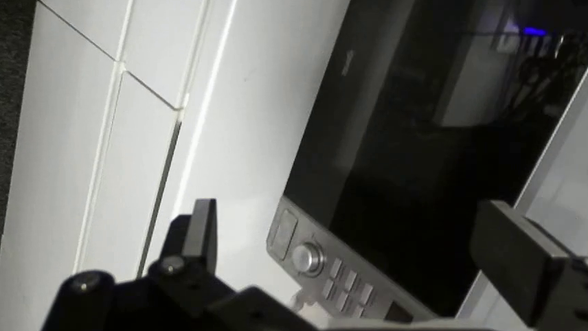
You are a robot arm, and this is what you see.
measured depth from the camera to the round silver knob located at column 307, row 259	54.3 centimeters
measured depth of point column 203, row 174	50.7 centimeters
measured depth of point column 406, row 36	45.4 centimeters
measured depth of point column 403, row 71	45.7 centimeters
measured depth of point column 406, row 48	45.4 centimeters
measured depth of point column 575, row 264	13.1 centimeters
